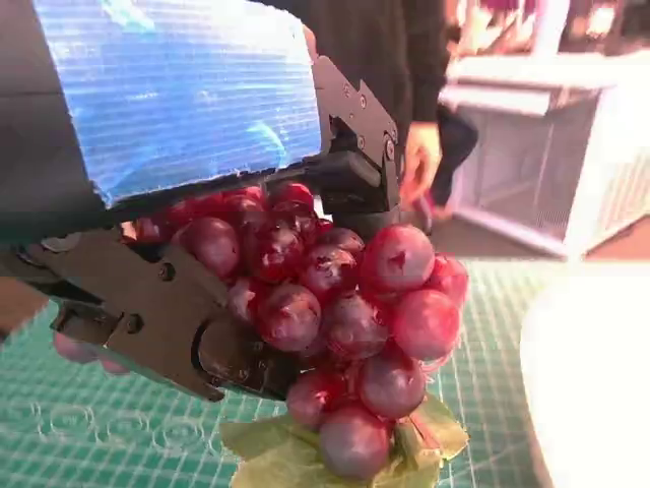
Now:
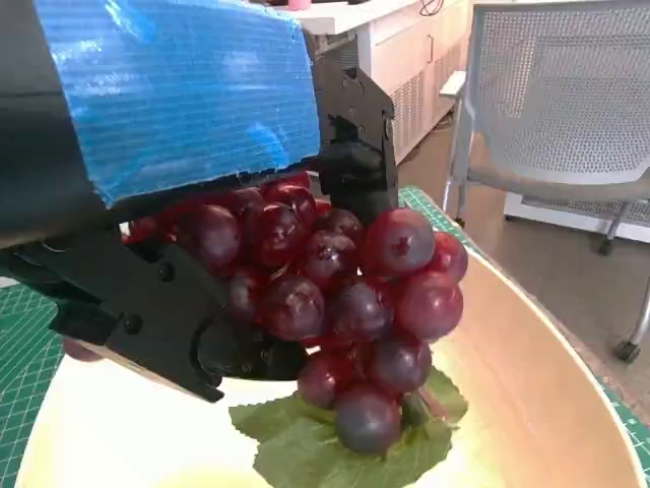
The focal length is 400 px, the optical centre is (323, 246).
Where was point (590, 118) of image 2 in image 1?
out of view
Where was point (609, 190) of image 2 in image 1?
out of view
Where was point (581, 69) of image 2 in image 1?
out of view
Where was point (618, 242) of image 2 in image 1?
out of view
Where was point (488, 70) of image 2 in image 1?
out of view
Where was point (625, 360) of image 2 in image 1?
out of view
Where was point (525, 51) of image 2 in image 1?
out of view
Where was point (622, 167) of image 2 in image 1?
out of view
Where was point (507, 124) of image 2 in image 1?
out of view
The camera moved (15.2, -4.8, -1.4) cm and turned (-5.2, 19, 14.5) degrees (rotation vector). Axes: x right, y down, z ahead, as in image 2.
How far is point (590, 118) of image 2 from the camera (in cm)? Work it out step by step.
Match in image 1: out of view, so can't triangulate
Depth by eye ≈ 87.5 cm
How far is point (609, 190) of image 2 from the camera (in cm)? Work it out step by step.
Match in image 1: out of view, so can't triangulate
Depth by eye ≈ 94.0 cm
